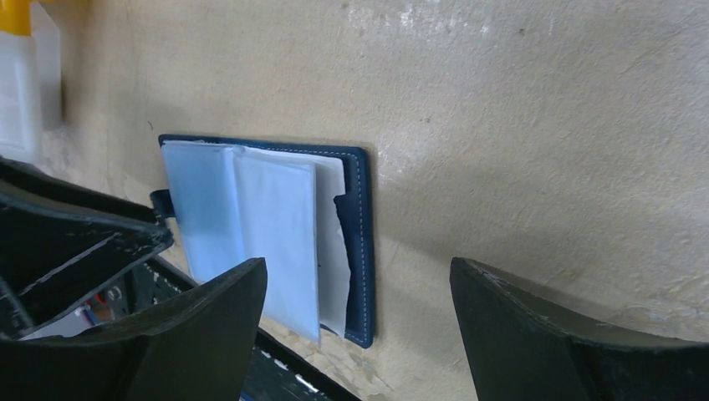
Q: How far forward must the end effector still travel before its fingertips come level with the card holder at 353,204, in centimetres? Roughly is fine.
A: approximately 3 cm
